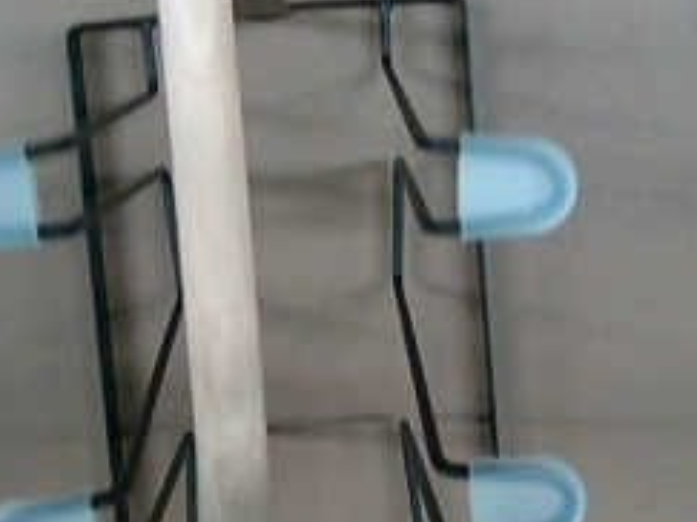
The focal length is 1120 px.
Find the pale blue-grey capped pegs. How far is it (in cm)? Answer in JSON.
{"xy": [514, 184], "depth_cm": 22.8}
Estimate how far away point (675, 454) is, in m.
0.381
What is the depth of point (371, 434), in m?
0.380
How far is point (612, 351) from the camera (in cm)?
37.8
